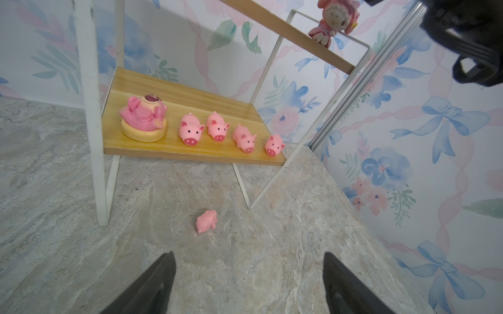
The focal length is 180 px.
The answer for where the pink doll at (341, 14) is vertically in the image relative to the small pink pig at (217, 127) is up.
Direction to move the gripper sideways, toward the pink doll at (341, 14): right.
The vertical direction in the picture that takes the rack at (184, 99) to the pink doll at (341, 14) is up.
